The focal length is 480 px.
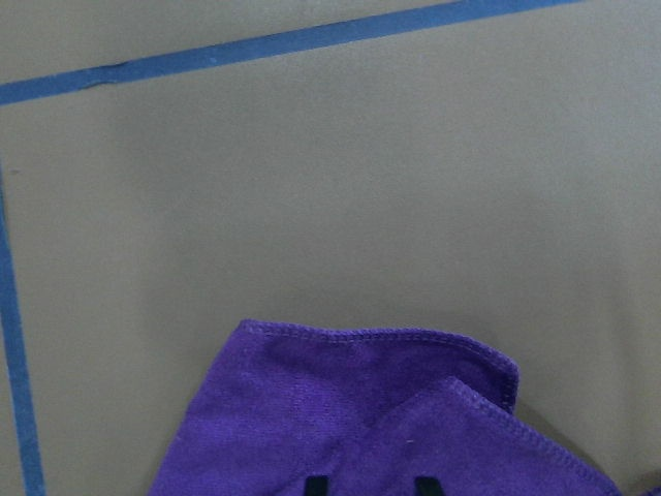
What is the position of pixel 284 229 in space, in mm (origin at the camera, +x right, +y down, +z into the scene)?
(-22, -8, 221)

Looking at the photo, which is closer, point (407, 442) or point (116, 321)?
point (407, 442)

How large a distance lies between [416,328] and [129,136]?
0.527 ft

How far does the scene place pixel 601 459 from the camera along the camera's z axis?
0.213m

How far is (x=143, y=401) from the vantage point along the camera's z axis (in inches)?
8.71

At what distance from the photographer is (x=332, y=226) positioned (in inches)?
8.68

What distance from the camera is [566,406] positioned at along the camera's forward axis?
0.215m

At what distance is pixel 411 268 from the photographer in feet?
0.718

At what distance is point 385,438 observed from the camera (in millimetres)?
202

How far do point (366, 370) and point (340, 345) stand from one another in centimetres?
1.8

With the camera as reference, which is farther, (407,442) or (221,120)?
(221,120)

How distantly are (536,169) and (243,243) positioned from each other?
0.455ft

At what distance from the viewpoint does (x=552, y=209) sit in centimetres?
21.7

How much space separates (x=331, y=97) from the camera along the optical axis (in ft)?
0.728

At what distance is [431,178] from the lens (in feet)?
0.720

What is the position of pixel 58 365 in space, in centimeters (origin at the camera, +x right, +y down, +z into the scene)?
(-12.8, 5.6, 22.3)

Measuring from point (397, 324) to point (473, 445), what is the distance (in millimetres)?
58

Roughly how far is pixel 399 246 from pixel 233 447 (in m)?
0.115

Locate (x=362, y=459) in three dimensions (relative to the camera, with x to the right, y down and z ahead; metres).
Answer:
(0.013, 0.090, 0.203)
